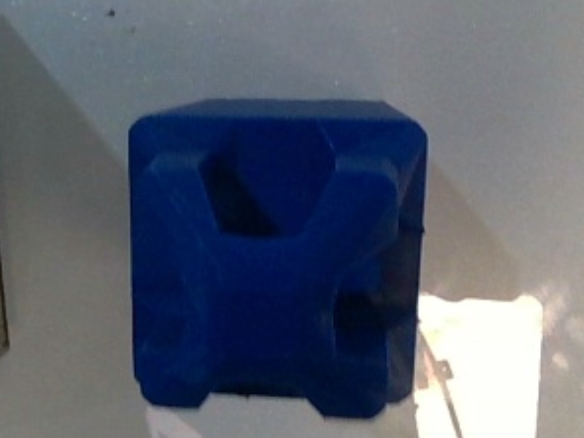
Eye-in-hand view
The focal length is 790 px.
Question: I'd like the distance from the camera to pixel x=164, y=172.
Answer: 0.109 m

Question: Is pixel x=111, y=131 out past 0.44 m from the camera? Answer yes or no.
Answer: no

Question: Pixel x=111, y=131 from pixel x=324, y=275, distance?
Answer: 0.107 m

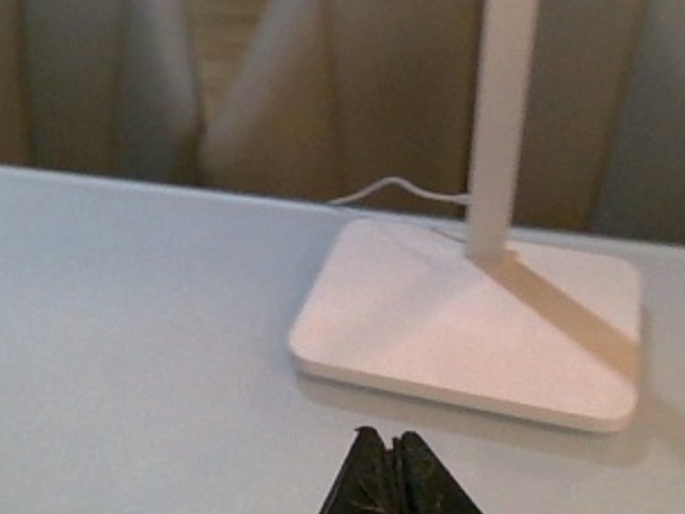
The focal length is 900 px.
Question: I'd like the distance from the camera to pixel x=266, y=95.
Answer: 0.807 m

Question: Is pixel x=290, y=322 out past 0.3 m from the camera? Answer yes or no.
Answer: yes

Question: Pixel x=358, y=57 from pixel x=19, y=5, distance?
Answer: 0.376 m

